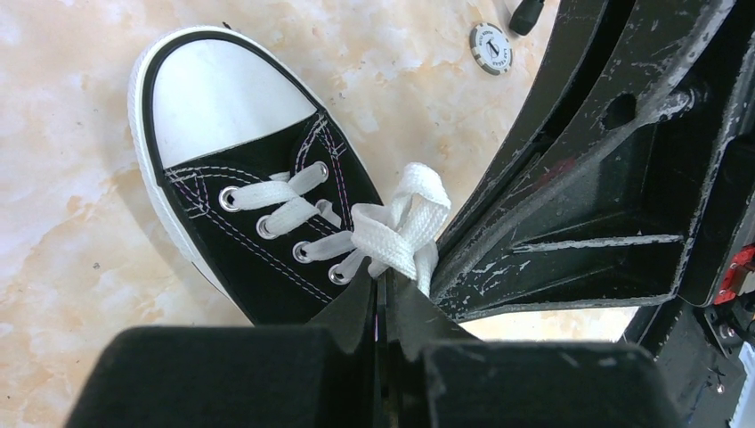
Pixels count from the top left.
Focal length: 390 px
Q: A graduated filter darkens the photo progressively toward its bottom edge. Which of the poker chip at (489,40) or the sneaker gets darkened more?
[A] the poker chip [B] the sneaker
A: [B]
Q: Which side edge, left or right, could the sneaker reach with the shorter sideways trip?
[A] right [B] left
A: [B]
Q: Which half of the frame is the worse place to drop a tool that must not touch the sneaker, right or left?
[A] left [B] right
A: [A]
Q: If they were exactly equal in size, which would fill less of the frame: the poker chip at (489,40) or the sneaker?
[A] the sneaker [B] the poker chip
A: [B]
